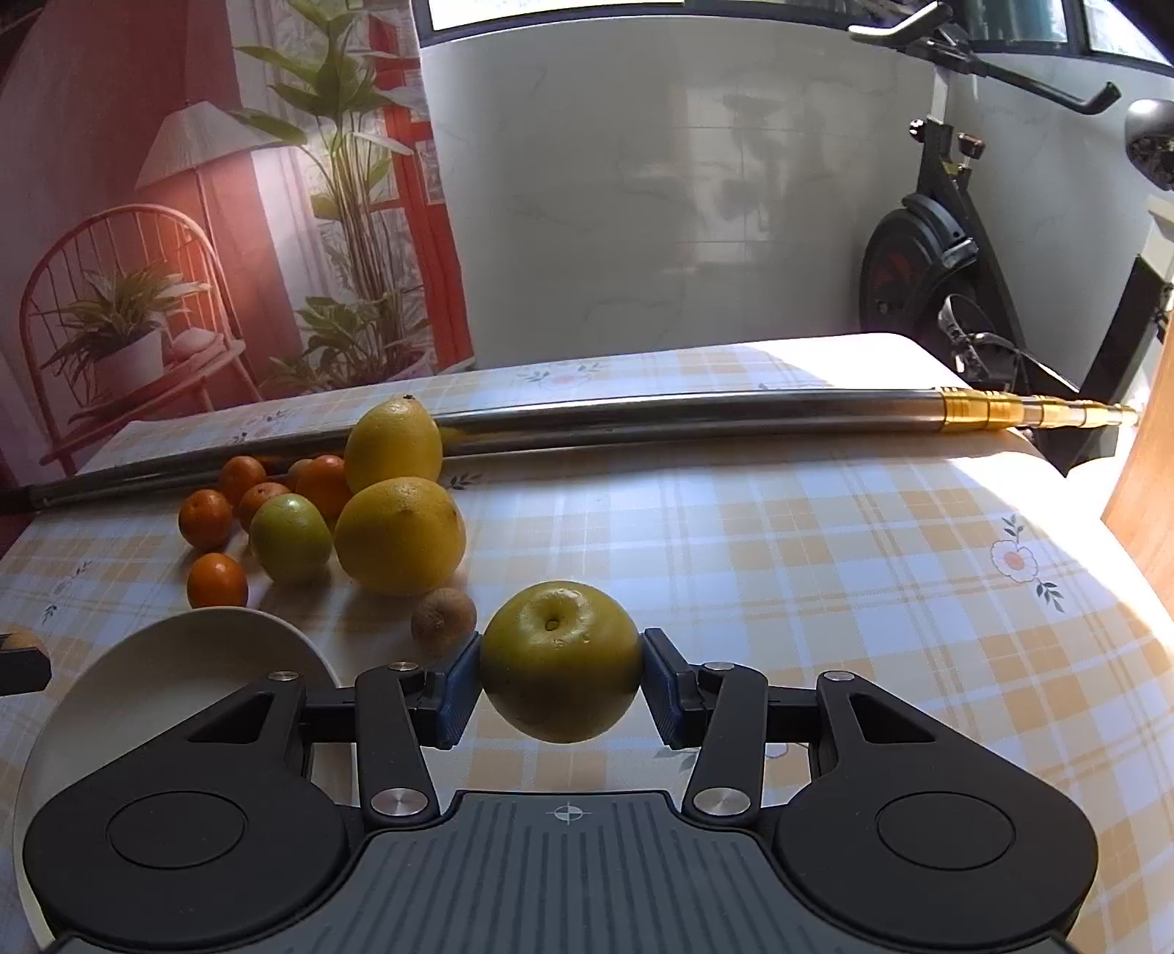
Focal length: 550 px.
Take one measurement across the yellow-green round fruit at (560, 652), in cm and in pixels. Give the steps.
Actual span ≈ 3.9 cm
Endpoints: (560, 581), (560, 742)
Apparent span = 742 - 581 = 161 px
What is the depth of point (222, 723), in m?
0.07
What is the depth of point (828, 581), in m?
0.22
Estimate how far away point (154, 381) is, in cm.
75.8
